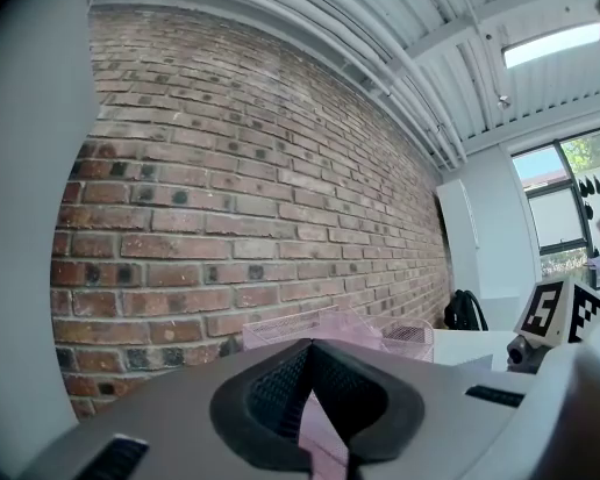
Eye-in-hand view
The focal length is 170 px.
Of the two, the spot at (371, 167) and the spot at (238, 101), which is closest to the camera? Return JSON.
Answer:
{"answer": "spot at (238, 101)"}
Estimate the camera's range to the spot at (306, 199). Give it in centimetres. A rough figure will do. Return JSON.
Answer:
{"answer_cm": 57}
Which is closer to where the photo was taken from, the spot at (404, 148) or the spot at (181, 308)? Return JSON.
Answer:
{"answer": "spot at (181, 308)"}
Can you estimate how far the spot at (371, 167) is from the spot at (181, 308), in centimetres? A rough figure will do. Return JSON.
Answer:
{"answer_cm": 99}
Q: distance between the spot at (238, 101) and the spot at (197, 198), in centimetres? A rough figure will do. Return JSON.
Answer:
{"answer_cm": 39}
